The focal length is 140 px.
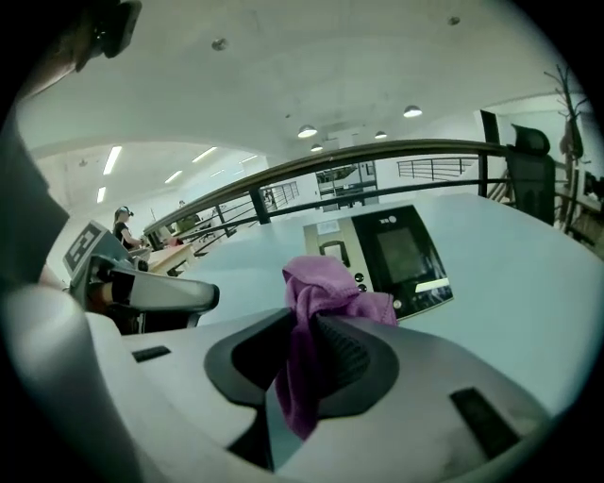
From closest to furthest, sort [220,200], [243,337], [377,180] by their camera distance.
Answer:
[243,337], [220,200], [377,180]

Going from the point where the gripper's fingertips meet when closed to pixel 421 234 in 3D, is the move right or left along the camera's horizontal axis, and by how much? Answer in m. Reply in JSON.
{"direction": "right", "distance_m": 0.151}

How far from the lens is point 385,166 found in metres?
5.803

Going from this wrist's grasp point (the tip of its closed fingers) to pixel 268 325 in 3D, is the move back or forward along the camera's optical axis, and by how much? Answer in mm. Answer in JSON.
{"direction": "back", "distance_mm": 28}

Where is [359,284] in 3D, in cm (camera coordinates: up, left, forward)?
(-4.7, -5.7, 13.5)

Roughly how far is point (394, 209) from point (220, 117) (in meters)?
3.510

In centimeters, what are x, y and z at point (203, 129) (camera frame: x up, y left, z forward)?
(201.6, 185.7, 193.5)

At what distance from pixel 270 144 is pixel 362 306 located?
5138 millimetres

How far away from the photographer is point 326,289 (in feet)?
0.343

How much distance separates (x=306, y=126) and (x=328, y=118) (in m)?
1.681

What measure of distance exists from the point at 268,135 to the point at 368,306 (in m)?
4.893

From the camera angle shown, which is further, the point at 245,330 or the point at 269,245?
the point at 269,245

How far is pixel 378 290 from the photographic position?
0.425 ft

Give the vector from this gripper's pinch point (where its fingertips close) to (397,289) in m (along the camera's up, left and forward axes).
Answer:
(0.000, -0.104, 0.019)

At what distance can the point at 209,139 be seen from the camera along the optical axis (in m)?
2.201

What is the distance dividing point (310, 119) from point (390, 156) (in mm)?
4870

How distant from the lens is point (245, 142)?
3.173 meters

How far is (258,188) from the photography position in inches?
29.10

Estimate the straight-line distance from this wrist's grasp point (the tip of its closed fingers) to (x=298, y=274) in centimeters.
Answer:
2.4

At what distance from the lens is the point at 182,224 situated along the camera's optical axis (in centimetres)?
174.7

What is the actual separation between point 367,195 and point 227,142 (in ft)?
11.411

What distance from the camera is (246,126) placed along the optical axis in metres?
2.835

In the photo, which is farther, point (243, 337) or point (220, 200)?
point (220, 200)

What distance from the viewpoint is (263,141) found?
146.07 inches

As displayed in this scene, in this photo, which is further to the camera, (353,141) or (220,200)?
(353,141)

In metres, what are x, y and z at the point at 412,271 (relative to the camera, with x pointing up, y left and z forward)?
(-0.036, -0.119, 0.130)

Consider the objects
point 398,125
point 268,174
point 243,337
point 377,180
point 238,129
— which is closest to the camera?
point 243,337
